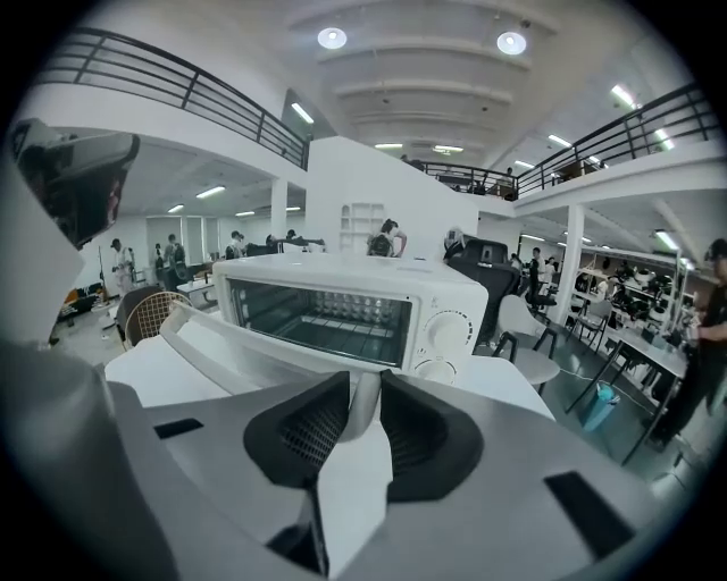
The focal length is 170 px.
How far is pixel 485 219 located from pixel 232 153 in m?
6.079

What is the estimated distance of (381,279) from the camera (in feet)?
0.595

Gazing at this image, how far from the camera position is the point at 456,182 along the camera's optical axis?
13.591 feet

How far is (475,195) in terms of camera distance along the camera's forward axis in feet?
12.410

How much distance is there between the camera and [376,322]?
1.550ft

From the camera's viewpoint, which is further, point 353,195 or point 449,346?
point 353,195

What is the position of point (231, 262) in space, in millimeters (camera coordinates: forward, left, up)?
(253, 232, 47)

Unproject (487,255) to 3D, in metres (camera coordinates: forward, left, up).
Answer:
(0.987, -0.823, 0.226)

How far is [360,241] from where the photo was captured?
3591 millimetres

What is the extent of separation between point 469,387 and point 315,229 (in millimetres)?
3953

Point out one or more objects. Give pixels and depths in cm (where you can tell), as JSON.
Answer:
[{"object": "toaster oven", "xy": [342, 277], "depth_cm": 19.2}, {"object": "wire rack", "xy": [329, 322]}, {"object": "door handle", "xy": [361, 419]}]

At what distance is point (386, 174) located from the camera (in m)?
3.192

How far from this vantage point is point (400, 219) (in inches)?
133.90

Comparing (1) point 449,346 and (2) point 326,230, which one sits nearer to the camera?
(1) point 449,346

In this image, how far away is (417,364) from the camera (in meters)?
0.196

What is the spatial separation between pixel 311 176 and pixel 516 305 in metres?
4.318

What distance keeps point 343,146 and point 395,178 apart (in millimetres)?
1408

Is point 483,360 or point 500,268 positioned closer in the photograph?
point 483,360
